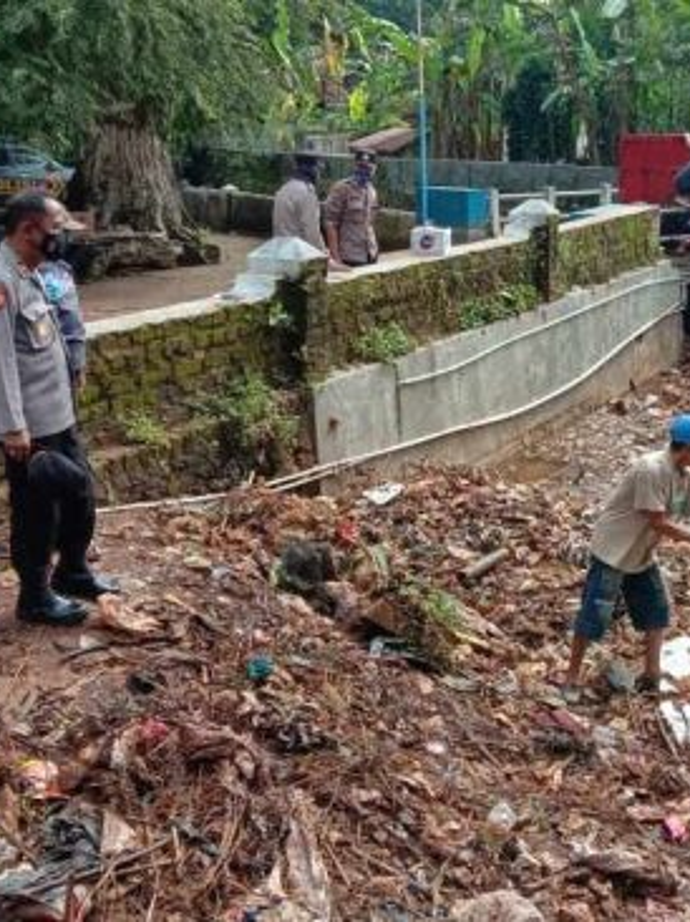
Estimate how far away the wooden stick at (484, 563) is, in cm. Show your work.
Edge pixels: (462, 579), (506, 548)
Physical span ~ 33.9 cm
Span in pixels = sqrt((506 - 462)**2 + (579 - 548)**2) = 54 px
Focal length ~ 1330 px
Distance from the camera = focal length * physical span / span in pixels = 1330 * 33.9 / 54 = 834.9 cm
